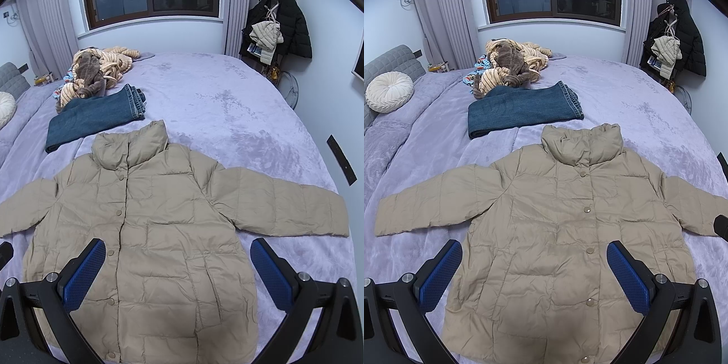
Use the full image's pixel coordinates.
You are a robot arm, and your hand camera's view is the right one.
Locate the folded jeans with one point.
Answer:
(523, 109)

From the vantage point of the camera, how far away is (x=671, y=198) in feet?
1.255

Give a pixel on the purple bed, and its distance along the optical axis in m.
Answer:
(630, 93), 0.777 m

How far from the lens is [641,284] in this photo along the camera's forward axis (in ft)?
0.209

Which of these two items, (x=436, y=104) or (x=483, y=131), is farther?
(x=436, y=104)

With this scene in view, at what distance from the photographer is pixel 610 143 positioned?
17.52 inches

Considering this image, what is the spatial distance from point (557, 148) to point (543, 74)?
0.680 meters

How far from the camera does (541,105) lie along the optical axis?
62.1cm

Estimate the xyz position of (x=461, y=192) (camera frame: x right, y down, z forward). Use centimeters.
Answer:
(-20.5, 2.4, 38.9)

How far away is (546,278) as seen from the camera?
0.291 metres

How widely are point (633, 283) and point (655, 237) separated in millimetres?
340

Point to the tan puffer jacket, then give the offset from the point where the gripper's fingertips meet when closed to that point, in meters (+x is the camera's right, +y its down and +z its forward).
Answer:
(549, 238), offset (0.017, 0.072, 0.209)

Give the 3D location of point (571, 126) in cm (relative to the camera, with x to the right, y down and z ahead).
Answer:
(9.2, -19.1, 57.8)

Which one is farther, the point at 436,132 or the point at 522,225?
the point at 436,132

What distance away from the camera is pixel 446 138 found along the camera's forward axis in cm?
54.4

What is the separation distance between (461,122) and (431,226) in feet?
1.428

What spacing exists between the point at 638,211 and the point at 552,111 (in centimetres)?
44.4

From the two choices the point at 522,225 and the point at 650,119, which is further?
the point at 650,119

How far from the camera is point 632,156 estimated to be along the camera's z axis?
45.0 cm

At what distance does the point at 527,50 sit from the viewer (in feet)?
2.511
